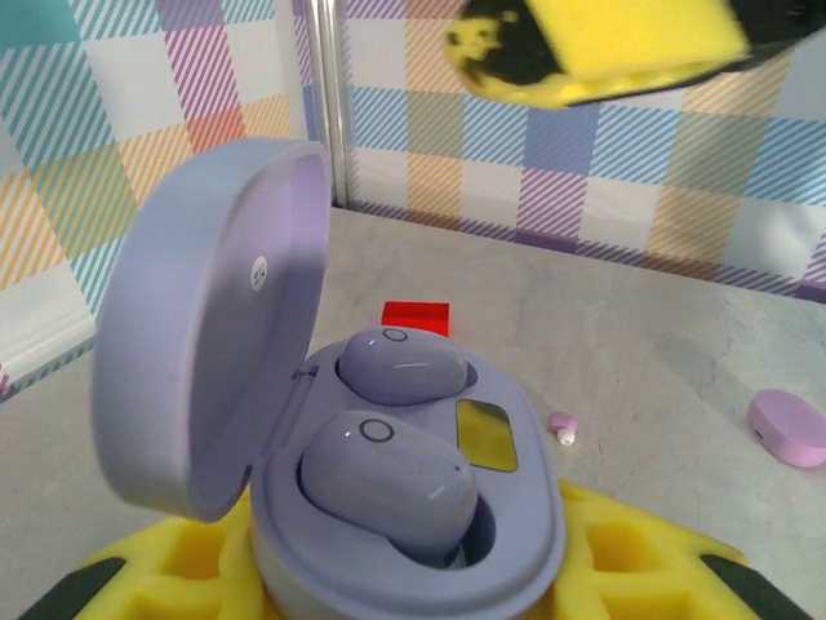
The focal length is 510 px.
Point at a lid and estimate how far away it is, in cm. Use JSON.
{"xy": [204, 257], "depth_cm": 4.6}
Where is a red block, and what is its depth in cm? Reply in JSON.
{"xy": [420, 315], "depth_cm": 48.4}
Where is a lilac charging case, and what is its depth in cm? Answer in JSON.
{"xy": [784, 423], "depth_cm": 35.8}
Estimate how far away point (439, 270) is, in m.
0.60
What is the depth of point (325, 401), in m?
0.07
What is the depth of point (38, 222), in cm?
44.4
